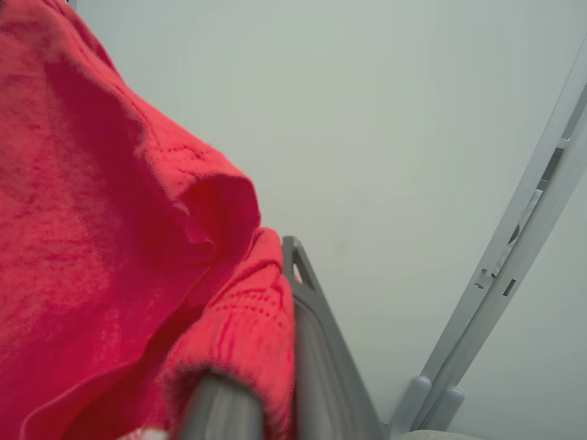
[request] Depth estimate for pixel (531, 388), please. A rough figure will do.
[reply] Roughly 60 cm
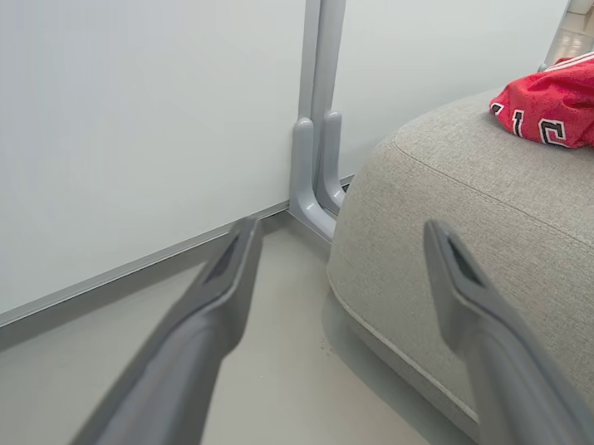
[request] Depth estimate for pixel (478, 207), please. A rough figure will do.
[reply] Roughly 36 cm
